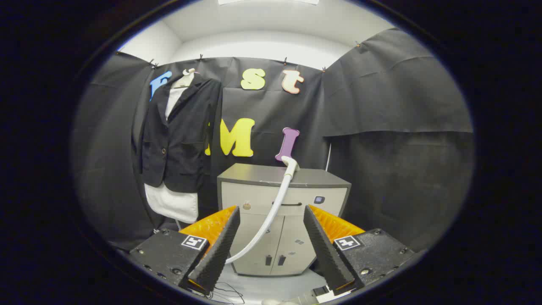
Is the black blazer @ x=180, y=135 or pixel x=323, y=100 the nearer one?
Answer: black blazer @ x=180, y=135
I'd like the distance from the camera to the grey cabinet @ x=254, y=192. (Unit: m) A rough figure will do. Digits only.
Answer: 0.45
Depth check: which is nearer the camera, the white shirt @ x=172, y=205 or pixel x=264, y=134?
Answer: white shirt @ x=172, y=205
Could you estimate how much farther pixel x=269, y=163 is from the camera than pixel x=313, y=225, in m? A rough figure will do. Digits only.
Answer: 0.91
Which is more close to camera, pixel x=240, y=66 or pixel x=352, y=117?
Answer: pixel x=352, y=117
